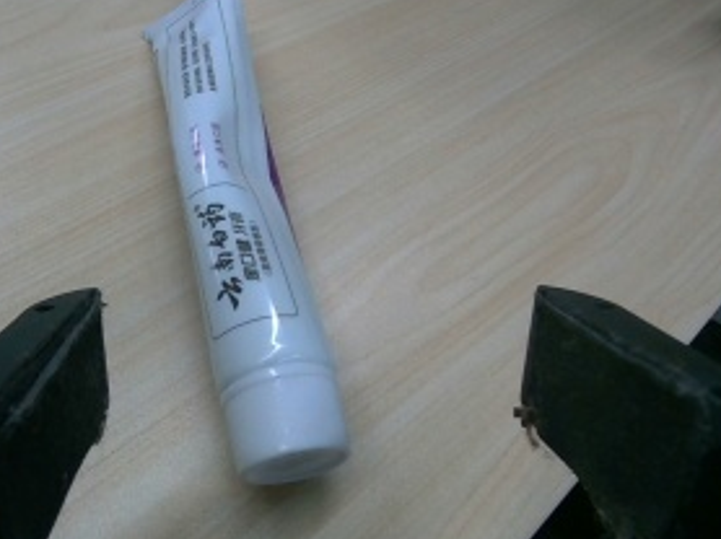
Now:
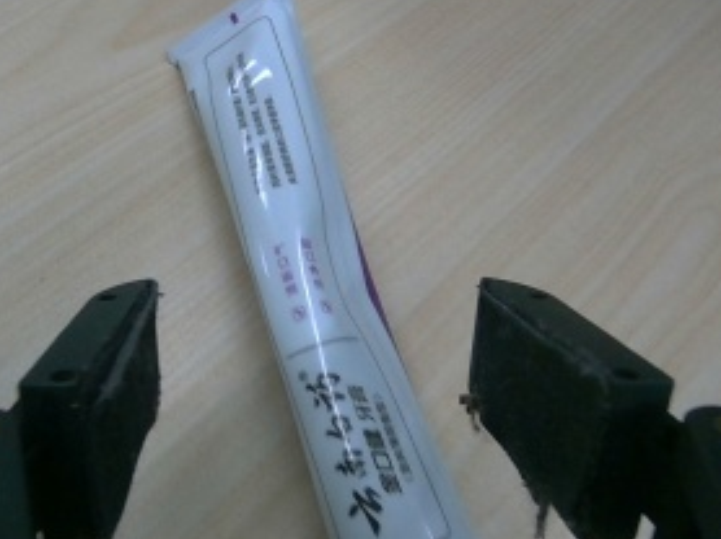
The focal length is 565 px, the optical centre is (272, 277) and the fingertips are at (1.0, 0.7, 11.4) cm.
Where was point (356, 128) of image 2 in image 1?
[291, 89]
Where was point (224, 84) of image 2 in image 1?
[177, 40]
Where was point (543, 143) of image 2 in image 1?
[449, 108]
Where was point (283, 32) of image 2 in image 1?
[227, 5]
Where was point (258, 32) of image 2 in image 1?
[207, 5]
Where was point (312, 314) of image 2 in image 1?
[209, 167]
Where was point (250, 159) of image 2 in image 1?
[184, 78]
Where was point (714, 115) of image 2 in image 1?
[604, 98]
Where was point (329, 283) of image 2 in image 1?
[231, 155]
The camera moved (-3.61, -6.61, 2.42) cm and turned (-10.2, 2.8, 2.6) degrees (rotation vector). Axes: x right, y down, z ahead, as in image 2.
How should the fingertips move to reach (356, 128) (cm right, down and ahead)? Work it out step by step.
Match in image 1: (291, 89)
Lens distortion: small
Without the rotation = (291, 89) rotated by (10.2, -2.8, -2.6) degrees = (252, -31)
Parallax in y = -31 − 128 = -159 px
Pixels from centre = -31 − 277 = -308 px
Depth = (focal length × move down − pixels from centre × move ahead) / parallax = (565 × (-6.61) − (-308) × 2.42) / (-159) = (-3734.65 − (-745.36)) / (-159) = -2989.29 / (-159) = 18.8 cm
Right of the camera = (x − centre x) × depth / focal length = (356 − 272) × 18.8 / 565 = 2.8 cm
Down from the camera = (y − centre y) × depth / focal length = (128 − 277) × 18.8 / 565 = -5.0 cm
From the fingertips = (right, down, depth) − fingertips = (2.8, -5.0, 18.8) − (1.0, 0.7, 11.4) = (1.8, -5.7, 7.4) cm
Would the fingertips close on that exact spot? no
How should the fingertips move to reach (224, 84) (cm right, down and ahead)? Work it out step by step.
Match in image 1: (177, 40)
Lens distortion: small
Without the rotation = (177, 40) rotated by (10.2, -2.8, -2.6) degrees = (123, -87)
Parallax in y = -87 − 84 = -171 px
Pixels from centre = -87 − 277 = -364 px
Depth = (focal length × move down − pixels from centre × move ahead) / parallax = (565 × (-6.61) − (-364) × 2.42) / (-171) = (-3734.65 − (-880.88)) / (-171) = -2853.77 / (-171) = 16.7 cm
Right of the camera = (x − centre x) × depth / focal length = (224 − 272) × 16.7 / 565 = -1.4 cm
Down from the camera = (y − centre y) × depth / focal length = (84 − 277) × 16.7 / 565 = -5.7 cm
From the fingertips = (right, down, depth) − fingertips = (-1.4, -5.7, 16.7) − (1.0, 0.7, 11.4) = (-2.4, -6.4, 5.3) cm
Would the fingertips close on that exact spot? no
